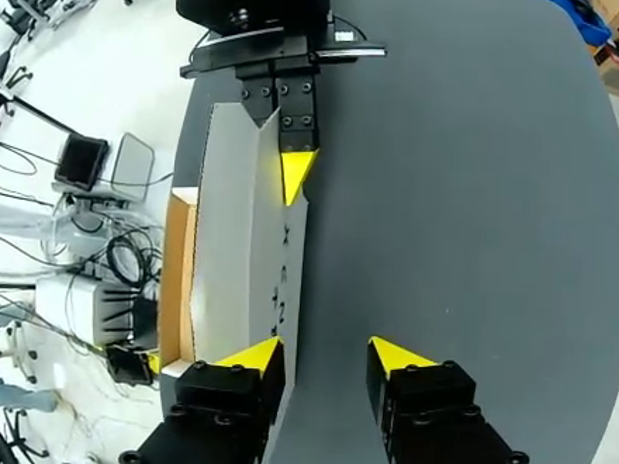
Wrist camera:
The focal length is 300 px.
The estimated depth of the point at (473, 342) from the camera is 10.9 inches.
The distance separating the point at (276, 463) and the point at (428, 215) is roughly 13.6 inches.
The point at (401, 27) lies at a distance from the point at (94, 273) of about 51.0 inches.
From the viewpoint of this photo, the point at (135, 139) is 36.4 inches away.
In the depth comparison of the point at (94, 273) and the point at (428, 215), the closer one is the point at (428, 215).
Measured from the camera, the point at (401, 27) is 13.1 inches away.
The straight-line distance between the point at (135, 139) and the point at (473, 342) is 45.2 inches.
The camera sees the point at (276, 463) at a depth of 11.0 inches.
